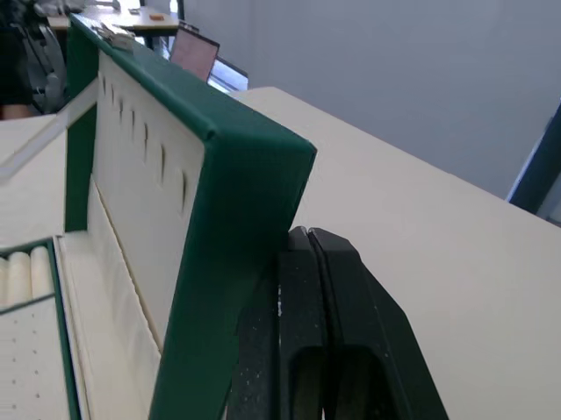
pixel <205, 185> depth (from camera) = 71 millimetres.
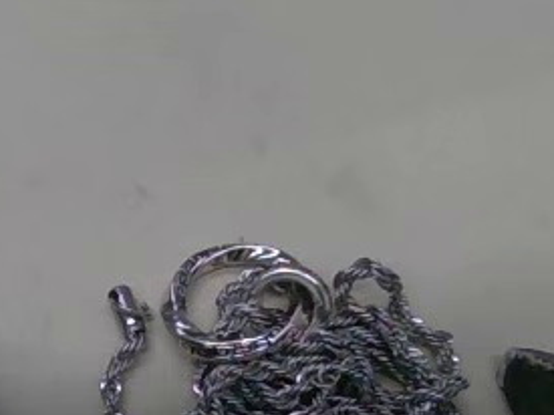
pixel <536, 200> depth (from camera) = 120 millimetres.
